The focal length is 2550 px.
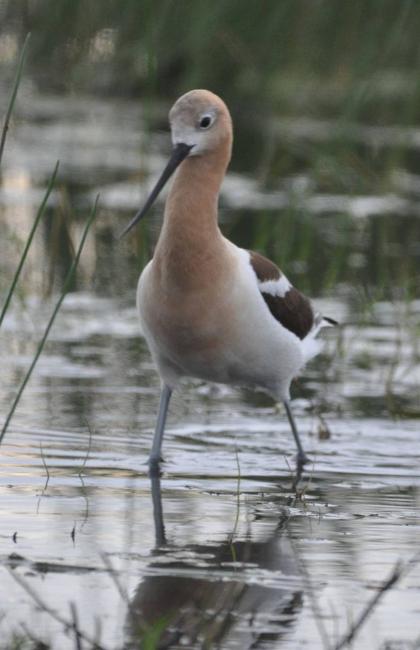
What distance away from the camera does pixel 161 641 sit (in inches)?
226

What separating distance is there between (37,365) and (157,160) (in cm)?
1468

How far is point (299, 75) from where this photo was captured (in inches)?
997

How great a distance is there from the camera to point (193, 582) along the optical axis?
6668 mm

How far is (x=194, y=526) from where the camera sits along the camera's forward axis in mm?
7855

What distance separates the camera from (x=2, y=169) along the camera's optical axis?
24859 mm

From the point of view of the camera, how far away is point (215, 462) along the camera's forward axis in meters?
9.90

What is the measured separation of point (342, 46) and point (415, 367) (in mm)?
9377

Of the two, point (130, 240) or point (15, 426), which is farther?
point (130, 240)

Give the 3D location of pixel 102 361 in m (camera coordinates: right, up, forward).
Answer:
(-0.56, -0.19, 13.30)

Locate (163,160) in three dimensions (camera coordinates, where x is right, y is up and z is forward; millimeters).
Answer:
(-495, 1772, 27406)

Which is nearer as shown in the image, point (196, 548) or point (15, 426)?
point (196, 548)

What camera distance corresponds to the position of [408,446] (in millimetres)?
10836

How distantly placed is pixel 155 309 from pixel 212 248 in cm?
32

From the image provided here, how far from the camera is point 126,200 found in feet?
76.5

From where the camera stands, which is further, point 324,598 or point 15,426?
point 15,426

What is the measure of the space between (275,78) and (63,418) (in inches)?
784

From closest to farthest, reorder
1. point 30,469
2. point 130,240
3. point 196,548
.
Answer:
point 196,548 < point 30,469 < point 130,240

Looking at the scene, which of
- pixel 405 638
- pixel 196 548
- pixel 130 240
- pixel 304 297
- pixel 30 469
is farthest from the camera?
pixel 130 240

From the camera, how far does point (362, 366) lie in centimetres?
1375

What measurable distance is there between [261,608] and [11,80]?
21165mm

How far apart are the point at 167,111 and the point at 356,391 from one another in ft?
62.0

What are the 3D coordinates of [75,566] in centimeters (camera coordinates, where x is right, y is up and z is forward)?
(-34, -61, 649)
